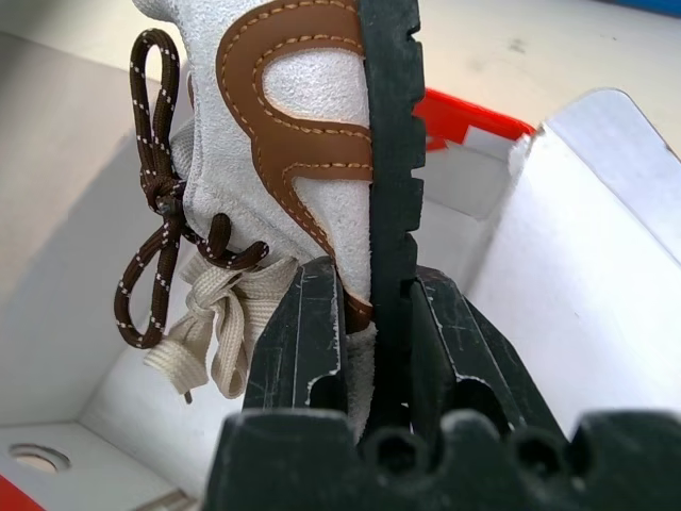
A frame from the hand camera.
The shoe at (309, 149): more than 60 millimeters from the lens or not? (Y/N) Y
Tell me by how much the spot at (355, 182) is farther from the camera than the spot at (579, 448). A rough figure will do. 31 millimeters
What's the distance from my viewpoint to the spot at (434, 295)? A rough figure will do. 85 millimeters
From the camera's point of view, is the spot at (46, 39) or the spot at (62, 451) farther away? the spot at (46, 39)
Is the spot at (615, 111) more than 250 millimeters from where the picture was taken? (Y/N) N
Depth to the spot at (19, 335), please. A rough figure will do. 168 millimeters
